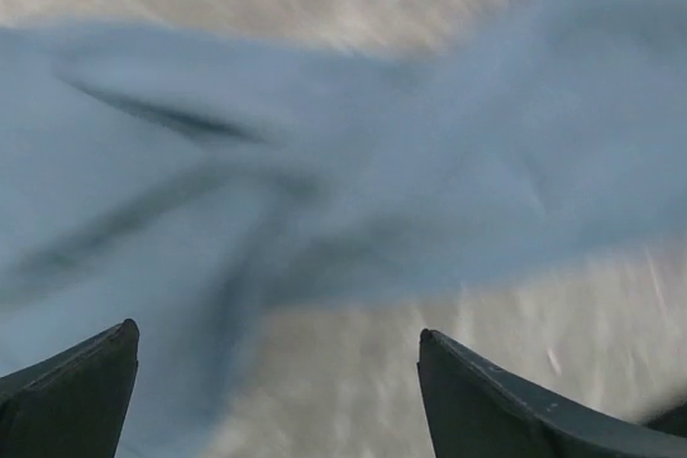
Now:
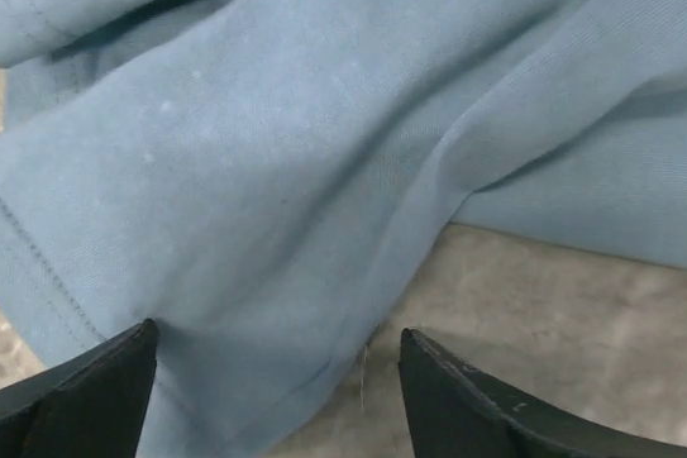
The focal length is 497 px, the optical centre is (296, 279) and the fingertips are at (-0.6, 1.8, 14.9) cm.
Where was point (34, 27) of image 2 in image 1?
[24, 255]
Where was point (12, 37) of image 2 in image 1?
[9, 266]
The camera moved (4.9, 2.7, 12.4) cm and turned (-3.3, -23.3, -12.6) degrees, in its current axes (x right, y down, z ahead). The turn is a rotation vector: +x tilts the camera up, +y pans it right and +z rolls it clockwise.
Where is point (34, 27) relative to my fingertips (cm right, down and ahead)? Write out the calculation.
Match in image 1: (24, 255)
Lens distortion: small
With the camera's turn undone = (24, 255) rotated by (3.3, 23.3, 12.6) degrees = (260, 199)
Disparity in x = 260 - 34 = 226 px
Pixels from centre = 260 - 296 = -36 px
Depth = (focal length × move right - pixels from centre × move ahead) / disparity = (497 × 4.9 - (-36) × 12.4) / 226 = (2435.3 - (-446.4)) / 226 = 2881.7 / 226 = 12.8 cm
Right of the camera = (x - centre x) × depth / focal length = (34 - 296) × 12.8 / 497 = -6.7 cm
Down from the camera = (y - centre y) × depth / focal length = (27 - 279) × 12.8 / 497 = -6.5 cm
From the fingertips = (right, down, depth) - fingertips = (-6.7, -6.5, 12.8) - (-0.6, 1.8, 14.9) = (-6.1, -8.3, -2.1) cm
Is that point where the fingertips would close? no
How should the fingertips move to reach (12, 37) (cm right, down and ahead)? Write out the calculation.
Match in image 1: (9, 266)
Lens distortion: small
With the camera's turn undone = (9, 266) rotated by (3.3, 23.3, 12.6) degrees = (246, 206)
Disparity in x = 246 - 12 = 234 px
Pixels from centre = 246 - 296 = -50 px
Depth = (focal length × move right - pixels from centre × move ahead) / disparity = (497 × 4.9 - (-50) × 12.4) / 234 = (2435.3 - (-620)) / 234 = 3055.3 / 234 = 13.1 cm
Right of the camera ≈ -7.6 cm
Down from the camera ≈ -6.5 cm
From the fingertips = (right, down, depth) - fingertips = (-7.6, -6.5, 13.1) - (-0.6, 1.8, 14.9) = (-7.0, -8.3, -1.8) cm
Is that point where the fingertips would close? no
